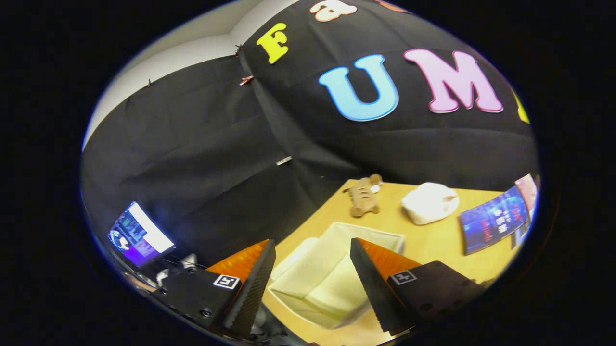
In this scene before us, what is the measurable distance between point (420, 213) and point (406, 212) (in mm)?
124

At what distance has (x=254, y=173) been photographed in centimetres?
100.9

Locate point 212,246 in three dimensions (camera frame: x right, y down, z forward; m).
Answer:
(-0.653, 0.512, 0.799)

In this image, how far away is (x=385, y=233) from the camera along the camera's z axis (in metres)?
0.31

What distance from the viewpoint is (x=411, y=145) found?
59.5 centimetres

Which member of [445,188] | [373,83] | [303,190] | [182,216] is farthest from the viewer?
[303,190]

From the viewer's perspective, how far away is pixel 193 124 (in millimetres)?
756

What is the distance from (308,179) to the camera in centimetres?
117.0

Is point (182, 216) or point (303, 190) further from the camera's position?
point (303, 190)

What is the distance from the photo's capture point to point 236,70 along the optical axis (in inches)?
35.21

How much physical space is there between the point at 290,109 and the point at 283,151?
35.3 cm

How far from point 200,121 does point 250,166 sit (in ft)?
1.70

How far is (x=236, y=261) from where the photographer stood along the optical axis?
0.301 ft

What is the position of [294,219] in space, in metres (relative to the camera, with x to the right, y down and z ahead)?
(-0.131, 0.341, 1.127)

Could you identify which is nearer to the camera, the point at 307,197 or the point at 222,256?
the point at 222,256

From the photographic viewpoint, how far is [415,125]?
0.52 m

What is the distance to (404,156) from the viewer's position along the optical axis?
2.148 ft

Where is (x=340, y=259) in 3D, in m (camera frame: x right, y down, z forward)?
(0.086, 0.279, 0.414)

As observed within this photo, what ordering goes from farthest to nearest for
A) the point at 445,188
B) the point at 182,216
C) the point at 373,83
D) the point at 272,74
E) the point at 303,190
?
the point at 303,190, the point at 272,74, the point at 182,216, the point at 373,83, the point at 445,188

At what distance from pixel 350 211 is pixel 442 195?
1.367 ft

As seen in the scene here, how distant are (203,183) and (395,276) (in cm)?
103.4

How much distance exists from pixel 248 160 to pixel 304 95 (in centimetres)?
59.1

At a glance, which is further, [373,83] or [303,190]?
[303,190]
